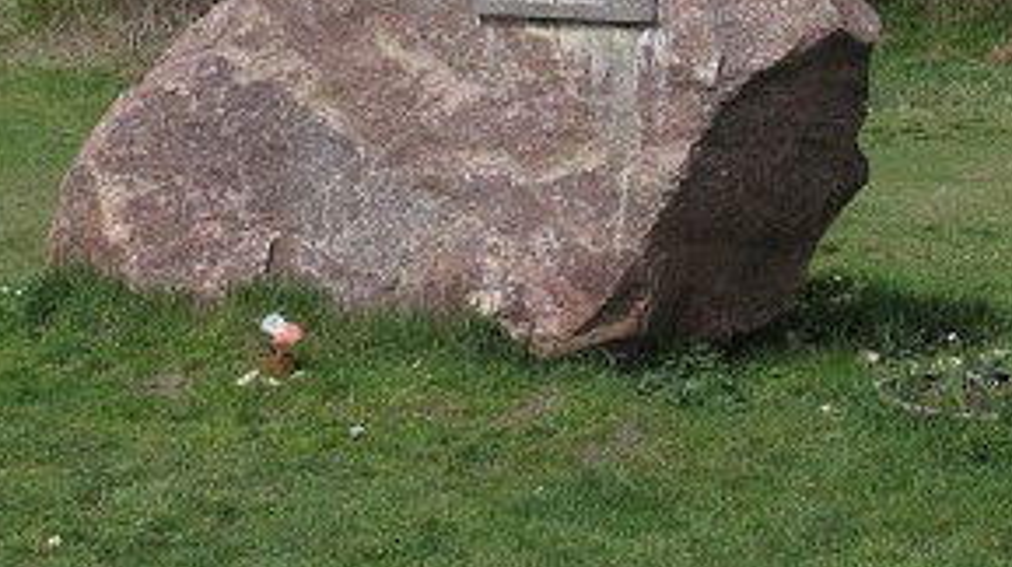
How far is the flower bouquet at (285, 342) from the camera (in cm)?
868.8
